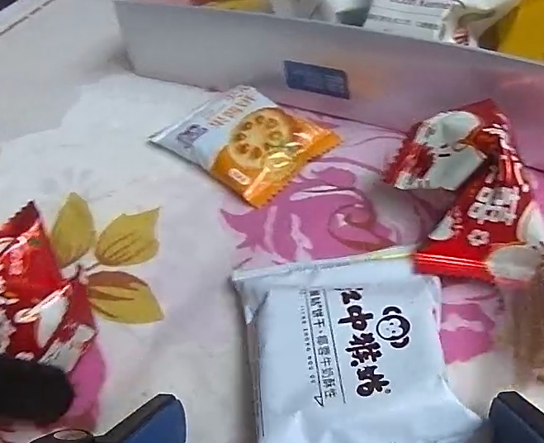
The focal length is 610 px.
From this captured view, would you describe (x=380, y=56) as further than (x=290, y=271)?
Yes

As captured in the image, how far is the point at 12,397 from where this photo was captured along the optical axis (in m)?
0.154

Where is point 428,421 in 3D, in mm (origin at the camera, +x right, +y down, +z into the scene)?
(39, 50, 145)

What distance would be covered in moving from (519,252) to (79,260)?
0.160 meters

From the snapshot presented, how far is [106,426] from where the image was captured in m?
0.171

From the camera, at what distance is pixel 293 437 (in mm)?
147

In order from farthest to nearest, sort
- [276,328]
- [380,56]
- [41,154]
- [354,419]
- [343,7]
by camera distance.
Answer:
[41,154], [343,7], [380,56], [276,328], [354,419]

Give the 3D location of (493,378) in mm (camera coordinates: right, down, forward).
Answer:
(62, 45, 163)

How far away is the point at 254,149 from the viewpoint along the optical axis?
24.8cm

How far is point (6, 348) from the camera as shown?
16.8 cm

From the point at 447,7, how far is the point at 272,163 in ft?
0.304

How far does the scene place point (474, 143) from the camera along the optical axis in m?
0.186

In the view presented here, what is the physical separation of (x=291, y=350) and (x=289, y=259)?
49 millimetres

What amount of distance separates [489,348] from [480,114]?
0.255ft

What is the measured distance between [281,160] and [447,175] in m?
0.078

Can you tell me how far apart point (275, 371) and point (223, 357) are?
0.088 feet

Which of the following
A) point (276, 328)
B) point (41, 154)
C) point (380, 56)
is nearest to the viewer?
point (276, 328)

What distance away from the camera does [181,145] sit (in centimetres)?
26.2

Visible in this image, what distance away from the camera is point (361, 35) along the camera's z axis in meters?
0.233

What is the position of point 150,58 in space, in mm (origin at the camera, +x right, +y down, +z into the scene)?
(-66, -87, 318)

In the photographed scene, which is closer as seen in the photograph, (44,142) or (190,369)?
(190,369)

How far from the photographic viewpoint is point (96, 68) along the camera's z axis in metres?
0.352

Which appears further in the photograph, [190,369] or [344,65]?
[344,65]
